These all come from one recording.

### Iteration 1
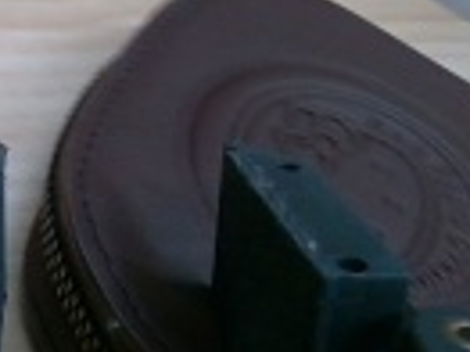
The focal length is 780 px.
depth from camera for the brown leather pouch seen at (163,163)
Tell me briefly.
107 millimeters.
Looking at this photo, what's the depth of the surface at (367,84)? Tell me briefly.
Estimated at 157 millimeters.

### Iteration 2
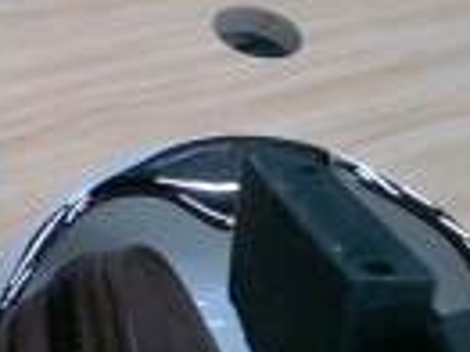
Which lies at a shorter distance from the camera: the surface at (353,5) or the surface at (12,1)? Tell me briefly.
The surface at (12,1) is closer to the camera.
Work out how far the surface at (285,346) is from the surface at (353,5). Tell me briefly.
About 422 millimeters apart.
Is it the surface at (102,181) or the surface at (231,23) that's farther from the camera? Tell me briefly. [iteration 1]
The surface at (231,23) is more distant.
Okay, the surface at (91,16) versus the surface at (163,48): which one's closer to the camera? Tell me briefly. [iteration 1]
The surface at (163,48), by the look of it.
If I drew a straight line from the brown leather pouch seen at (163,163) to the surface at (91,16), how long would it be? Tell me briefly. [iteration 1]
Somewhere around 85 millimeters.
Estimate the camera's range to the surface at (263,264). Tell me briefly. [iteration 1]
Estimated at 88 millimeters.
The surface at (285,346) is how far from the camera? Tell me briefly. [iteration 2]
Close to 93 millimeters.
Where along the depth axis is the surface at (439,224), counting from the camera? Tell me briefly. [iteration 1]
Looks like 134 millimeters.
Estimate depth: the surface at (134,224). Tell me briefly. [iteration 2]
Roughly 175 millimeters from the viewpoint.
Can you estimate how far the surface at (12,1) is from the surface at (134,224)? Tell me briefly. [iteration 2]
Straight line: 279 millimeters.
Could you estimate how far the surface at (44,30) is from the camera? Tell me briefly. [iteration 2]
The surface at (44,30) sits about 401 millimeters away.
